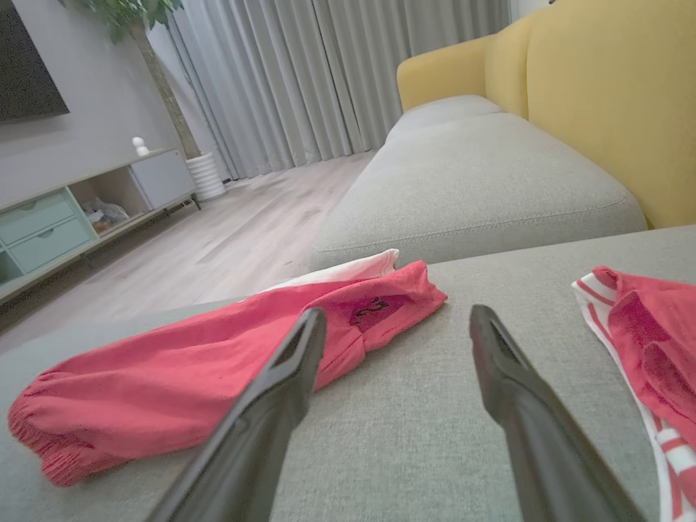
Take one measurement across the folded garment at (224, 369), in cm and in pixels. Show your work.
True size: about 29.5 cm
Endpoints: (19, 441), (442, 293)
Size in pixels = sqrt((442 - 19)^2 + (441 - 293)^2) = 448 px
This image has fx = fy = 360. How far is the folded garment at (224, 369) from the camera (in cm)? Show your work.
Distance from the camera = focal length * true size / size in pixels = 360 * 29.5 / 448 = 23.7 cm
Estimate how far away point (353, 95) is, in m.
3.248
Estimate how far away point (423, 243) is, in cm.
56.9
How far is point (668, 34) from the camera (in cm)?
45.3
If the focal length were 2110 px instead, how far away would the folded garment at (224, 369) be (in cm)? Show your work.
Distance from the camera = focal length * true size / size in pixels = 2110 * 29.5 / 448 = 138.9 cm
